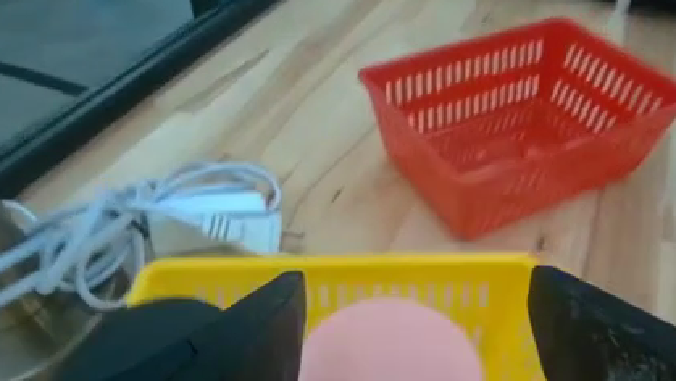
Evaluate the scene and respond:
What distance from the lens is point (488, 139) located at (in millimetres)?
335

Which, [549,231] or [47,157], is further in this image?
[47,157]

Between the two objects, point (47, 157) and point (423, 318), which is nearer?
point (423, 318)

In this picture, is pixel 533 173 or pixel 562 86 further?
pixel 562 86

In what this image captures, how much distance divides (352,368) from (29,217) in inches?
9.29

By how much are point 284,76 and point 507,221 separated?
219 millimetres

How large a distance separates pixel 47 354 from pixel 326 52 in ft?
0.990

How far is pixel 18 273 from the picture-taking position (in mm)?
223

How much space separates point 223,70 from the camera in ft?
1.409

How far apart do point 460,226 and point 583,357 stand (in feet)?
0.605

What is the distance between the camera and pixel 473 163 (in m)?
0.319

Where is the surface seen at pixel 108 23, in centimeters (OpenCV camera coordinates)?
(-106.0, -77.7, 252.1)

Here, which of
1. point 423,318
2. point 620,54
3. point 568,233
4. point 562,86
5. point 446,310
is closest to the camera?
point 423,318

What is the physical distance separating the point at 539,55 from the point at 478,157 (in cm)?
8.6

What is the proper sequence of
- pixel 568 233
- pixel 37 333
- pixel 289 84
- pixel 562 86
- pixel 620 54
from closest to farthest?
pixel 37 333
pixel 568 233
pixel 620 54
pixel 562 86
pixel 289 84

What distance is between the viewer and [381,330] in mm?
124

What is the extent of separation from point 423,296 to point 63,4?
9.966ft

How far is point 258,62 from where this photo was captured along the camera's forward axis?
0.435 metres

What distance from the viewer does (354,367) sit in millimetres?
118

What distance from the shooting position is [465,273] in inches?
7.76

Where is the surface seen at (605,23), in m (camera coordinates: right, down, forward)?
(0.235, -0.147, 0.443)

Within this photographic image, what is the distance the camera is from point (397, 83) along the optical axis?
1.021ft

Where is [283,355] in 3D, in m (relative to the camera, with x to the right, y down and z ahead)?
(-0.009, 0.027, 0.087)
